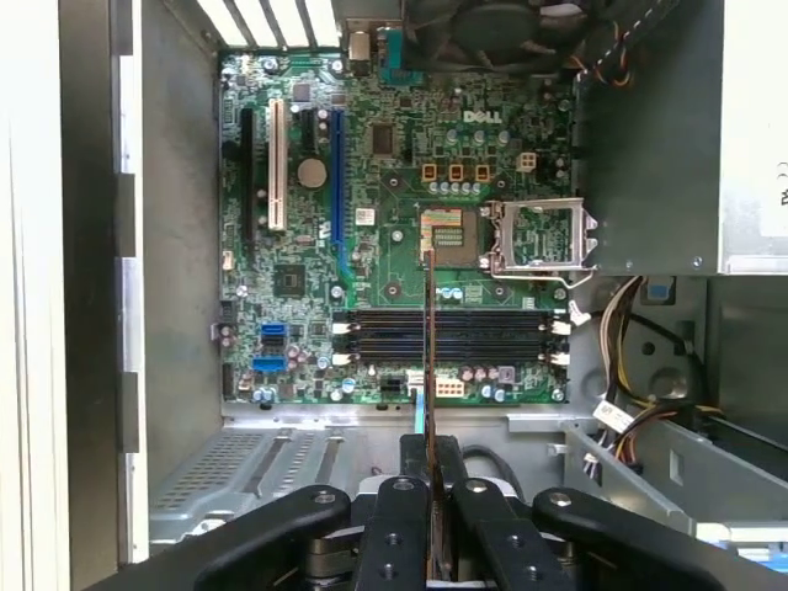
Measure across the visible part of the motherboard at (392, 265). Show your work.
Actual span ~ 24.6 cm
Opposite edges: (391, 404), (396, 31)
Apparent span = sqrt((396 - 391)**2 + (404 - 31)**2) = 373 px
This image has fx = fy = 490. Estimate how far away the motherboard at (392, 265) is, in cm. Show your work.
Distance from the camera = focal length * actual span / apparent span = 490 * 24.6 / 373 = 32.3 cm
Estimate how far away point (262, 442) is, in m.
0.318
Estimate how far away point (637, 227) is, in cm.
26.8
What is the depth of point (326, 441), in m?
0.322
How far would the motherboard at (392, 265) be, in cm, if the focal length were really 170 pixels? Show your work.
Distance from the camera = focal length * actual span / apparent span = 170 * 24.6 / 373 = 11.2 cm
